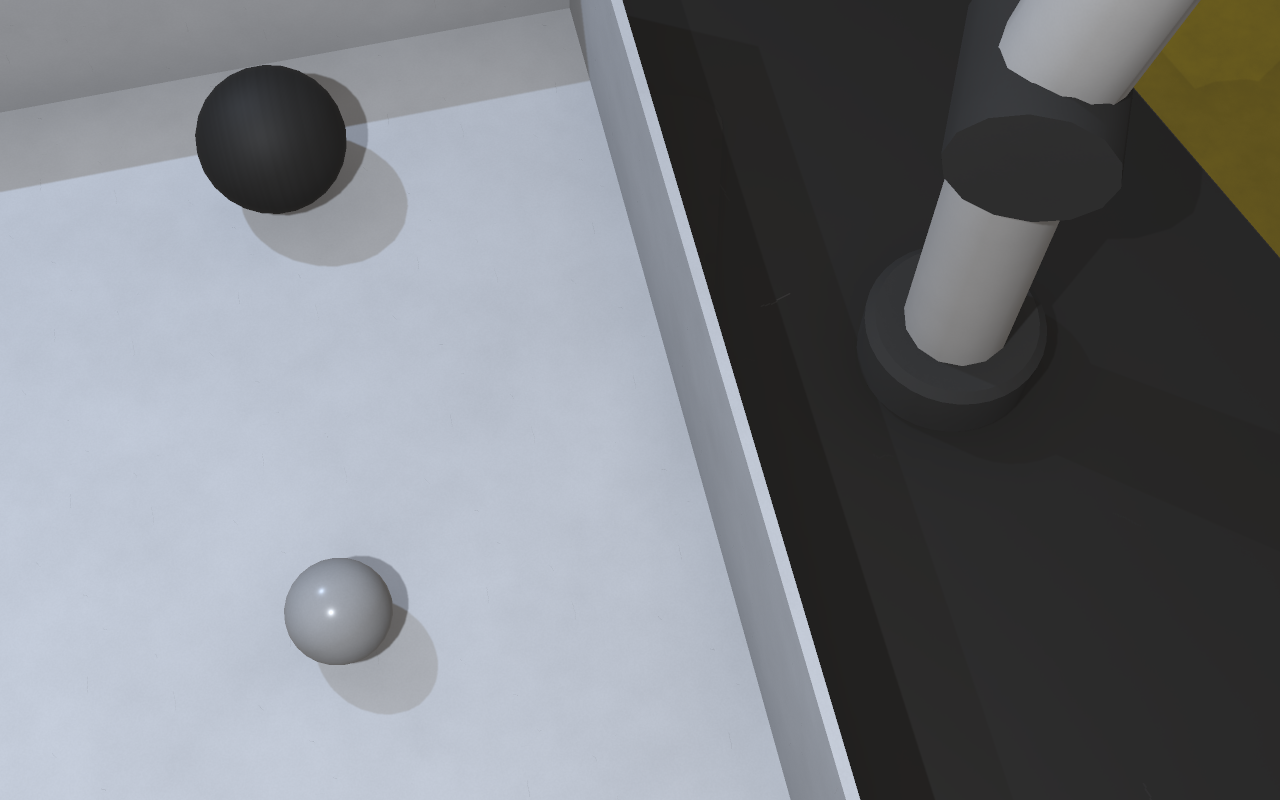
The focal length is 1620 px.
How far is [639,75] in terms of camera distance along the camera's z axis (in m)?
0.650

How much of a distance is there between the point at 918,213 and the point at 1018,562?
17.7cm

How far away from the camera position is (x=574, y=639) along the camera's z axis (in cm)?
66.8

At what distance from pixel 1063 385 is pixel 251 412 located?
1.181 ft

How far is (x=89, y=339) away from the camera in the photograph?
727 millimetres

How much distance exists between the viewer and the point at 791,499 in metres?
0.699

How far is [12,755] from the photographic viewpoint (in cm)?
64.5

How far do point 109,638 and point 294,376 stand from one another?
0.450 ft

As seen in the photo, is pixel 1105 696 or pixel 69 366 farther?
pixel 69 366

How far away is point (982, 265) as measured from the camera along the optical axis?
2.027 feet

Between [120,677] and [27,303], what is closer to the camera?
[120,677]

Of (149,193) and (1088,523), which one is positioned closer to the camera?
(1088,523)

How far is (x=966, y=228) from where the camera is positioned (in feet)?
1.983

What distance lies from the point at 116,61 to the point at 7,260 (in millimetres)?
108

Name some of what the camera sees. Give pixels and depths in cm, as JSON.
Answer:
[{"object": "ball", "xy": [338, 611], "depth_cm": 62.9}]

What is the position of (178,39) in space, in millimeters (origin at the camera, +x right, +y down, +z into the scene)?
(-218, -170, 766)

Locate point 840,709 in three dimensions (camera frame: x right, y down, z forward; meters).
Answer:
(0.081, 0.126, 0.659)

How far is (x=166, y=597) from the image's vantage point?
674mm
